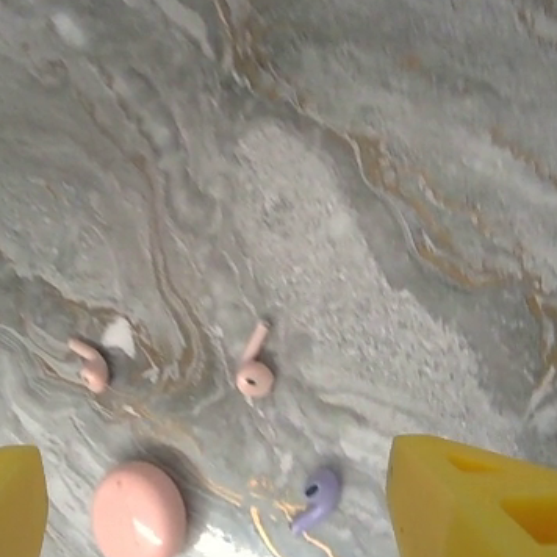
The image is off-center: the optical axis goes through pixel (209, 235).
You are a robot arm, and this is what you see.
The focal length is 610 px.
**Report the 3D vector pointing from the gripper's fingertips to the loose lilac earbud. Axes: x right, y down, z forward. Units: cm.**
4.3, 7.0, 15.3

